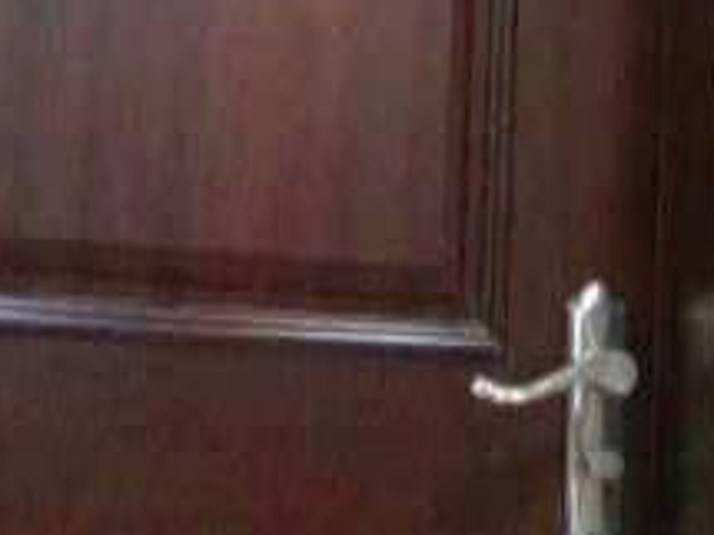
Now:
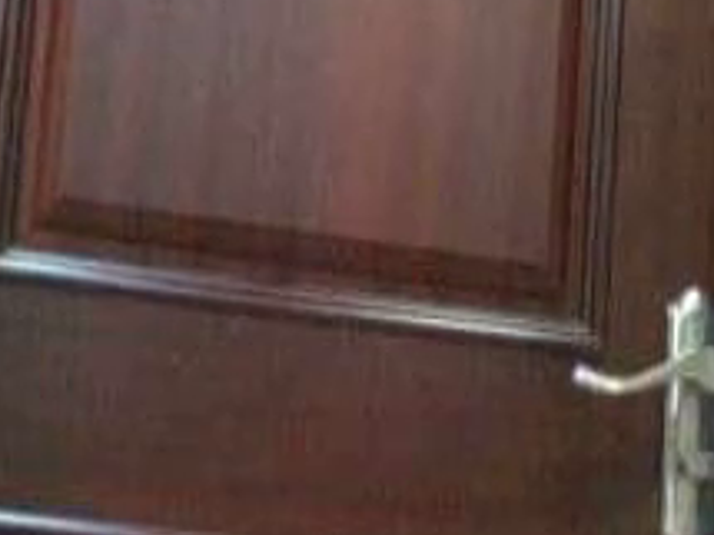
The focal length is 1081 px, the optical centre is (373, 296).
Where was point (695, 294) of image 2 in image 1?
[595, 291]
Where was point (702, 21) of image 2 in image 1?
[598, 7]
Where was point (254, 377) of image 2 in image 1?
[142, 406]
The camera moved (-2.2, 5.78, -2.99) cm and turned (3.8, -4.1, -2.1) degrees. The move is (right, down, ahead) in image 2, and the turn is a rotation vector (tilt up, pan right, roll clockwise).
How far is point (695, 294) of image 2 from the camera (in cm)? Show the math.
In image 1: (595, 291)
Lens distortion: small
With the camera's turn undone = (595, 291) rotated by (-3.8, 4.1, 2.1) degrees = (676, 373)
Shift in y = 373 - 294 = 79 px
Pixels from centre = 373 - 296 = 77 px
Depth = (focal length * move down - pixels from centre * move ahead) / shift = (1081 * 5.78 - 77 * (-2.99)) / 79 = (6248.18 - (-230.23)) / 79 = 6478.41 / 79 = 82.0 cm
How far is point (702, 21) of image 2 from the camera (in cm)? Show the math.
In image 1: (598, 7)
Lens distortion: small, but non-square pixels can throw off triangulation
Estimated depth ≈ 82.6 cm
